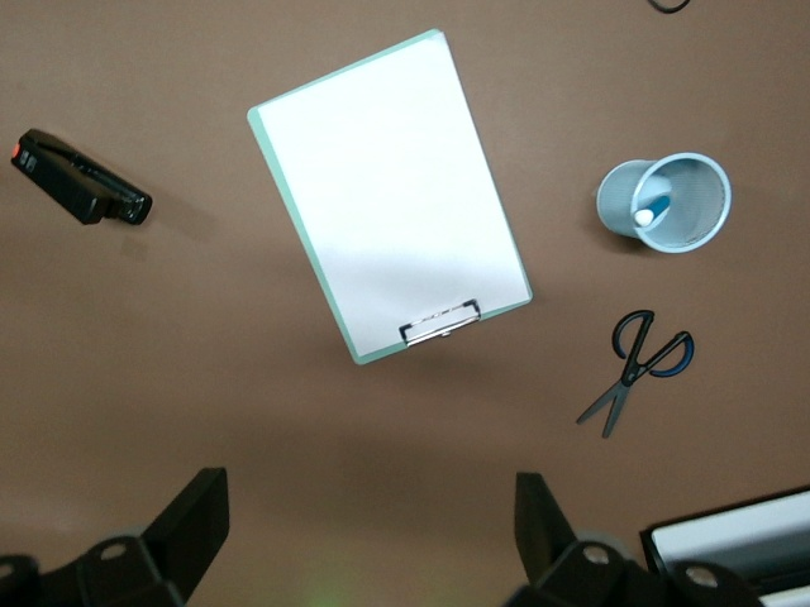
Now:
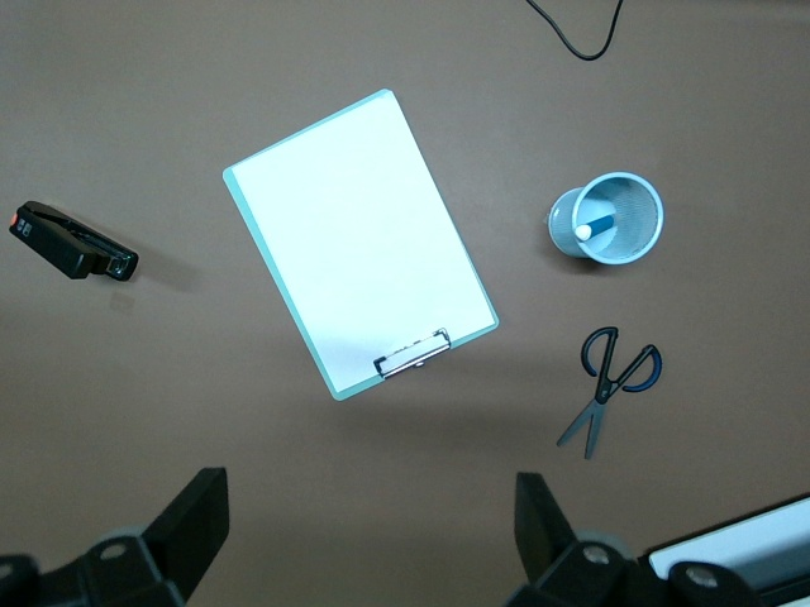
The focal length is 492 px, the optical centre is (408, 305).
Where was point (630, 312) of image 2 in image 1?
[670, 297]
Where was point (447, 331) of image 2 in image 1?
[478, 303]
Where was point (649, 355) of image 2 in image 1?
[682, 342]
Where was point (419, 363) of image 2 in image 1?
[446, 333]
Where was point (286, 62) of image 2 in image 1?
out of view
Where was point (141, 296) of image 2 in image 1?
[154, 242]
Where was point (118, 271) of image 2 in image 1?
[130, 214]
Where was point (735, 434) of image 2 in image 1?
[756, 424]
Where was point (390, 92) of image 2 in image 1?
[440, 34]
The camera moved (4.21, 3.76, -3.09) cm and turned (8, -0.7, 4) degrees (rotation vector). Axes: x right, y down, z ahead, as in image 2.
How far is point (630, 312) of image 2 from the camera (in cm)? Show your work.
Same point in image 1: (670, 297)
Lens distortion: small
Corrected for the turn = (670, 297) rotated by (-8, 0.7, -4) degrees = (680, 347)
Shift in x = 680 - 630 = 50 px
Pixels from centre = 680 - 408 = 272 px
Depth = (focal length · move right - pixels from centre · move ahead) / shift = (492 · 4.21 - 272 · (-3.09)) / 50 = (2071.32 - (-840.48)) / 50 = 2911.8 / 50 = 58.2 cm
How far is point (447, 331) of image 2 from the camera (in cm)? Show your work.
Same point in image 1: (478, 303)
Lens distortion: small
Corrected for the turn = (478, 303) rotated by (-8, 0.7, -4) degrees = (487, 367)
Shift in x = 487 - 447 = 40 px
Pixels from centre = 487 - 408 = 79 px
Depth = (focal length · move right - pixels from centre · move ahead) / shift = (492 · 4.21 - 79 · (-3.09)) / 40 = (2071.32 - (-244.11)) / 40 = 2315.43 / 40 = 57.9 cm
